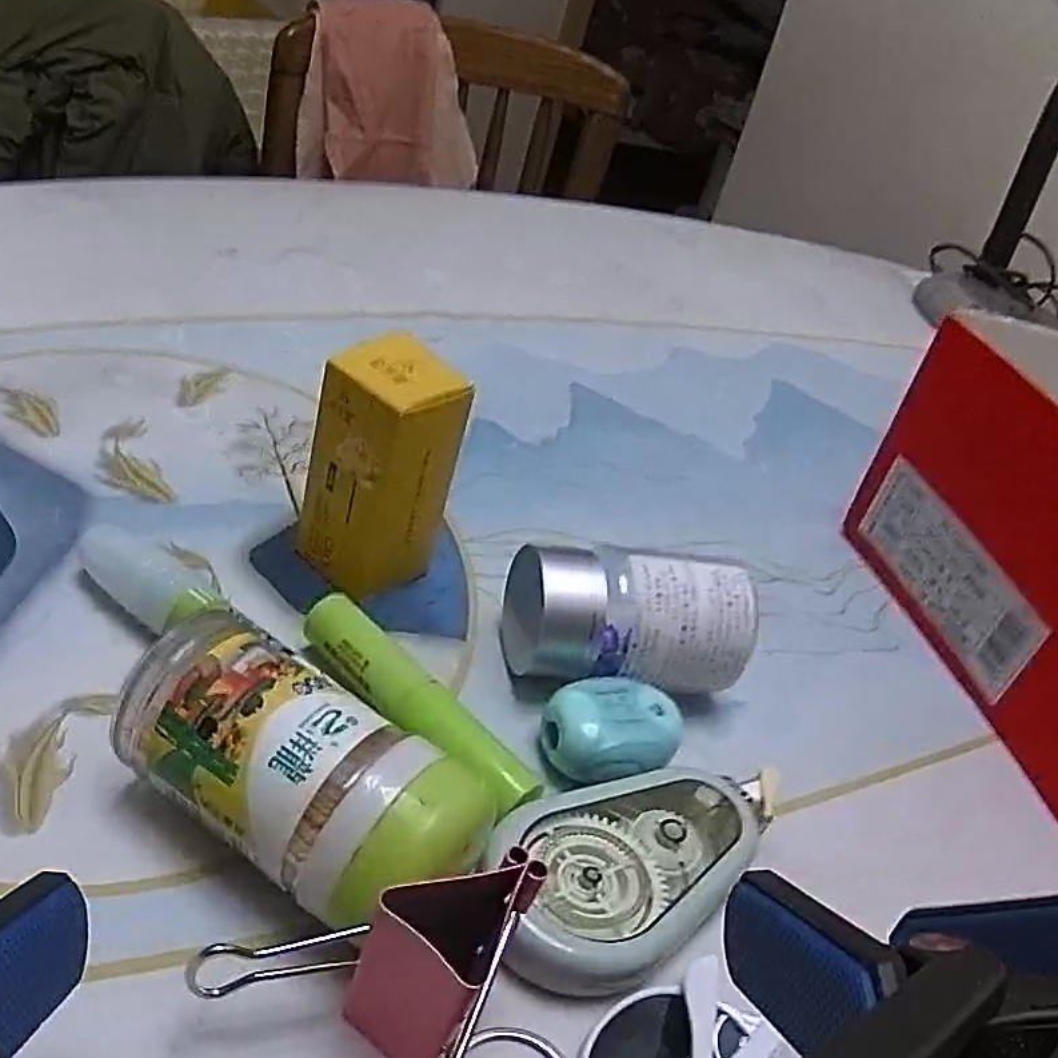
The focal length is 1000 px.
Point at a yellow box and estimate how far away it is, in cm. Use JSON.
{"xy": [392, 406], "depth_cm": 26.4}
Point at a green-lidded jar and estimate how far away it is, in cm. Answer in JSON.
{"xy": [340, 803], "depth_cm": 20.2}
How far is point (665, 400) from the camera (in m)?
0.454
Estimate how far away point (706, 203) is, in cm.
321.9
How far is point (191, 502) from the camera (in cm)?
33.1
